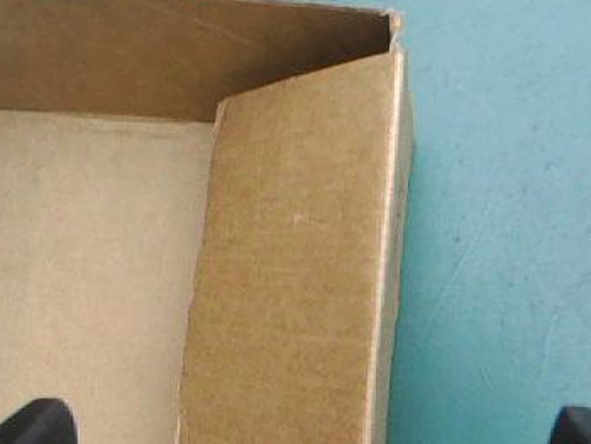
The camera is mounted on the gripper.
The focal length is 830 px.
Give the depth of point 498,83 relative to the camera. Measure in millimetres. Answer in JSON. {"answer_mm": 352}
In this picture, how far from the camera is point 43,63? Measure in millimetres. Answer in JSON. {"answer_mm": 324}
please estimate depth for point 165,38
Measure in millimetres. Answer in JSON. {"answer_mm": 290}
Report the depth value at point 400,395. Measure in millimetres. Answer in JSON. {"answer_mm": 336}
